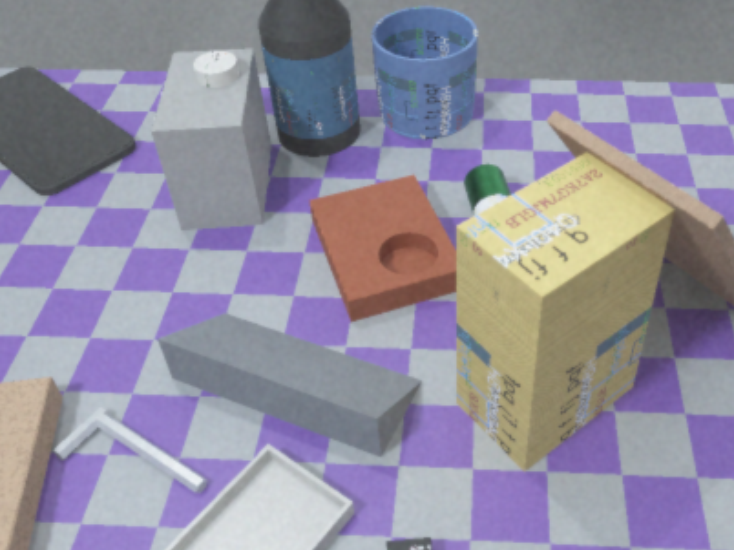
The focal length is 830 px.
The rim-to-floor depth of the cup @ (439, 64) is 0.061 m.
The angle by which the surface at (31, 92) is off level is 0°.
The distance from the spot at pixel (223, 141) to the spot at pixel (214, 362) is 0.132 m.
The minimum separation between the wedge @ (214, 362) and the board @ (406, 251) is 0.020 m.
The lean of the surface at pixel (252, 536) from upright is 90°.
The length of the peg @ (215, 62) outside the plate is 0.010 m.
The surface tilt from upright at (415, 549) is 90°.
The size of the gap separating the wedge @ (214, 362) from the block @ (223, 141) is 0.070 m.
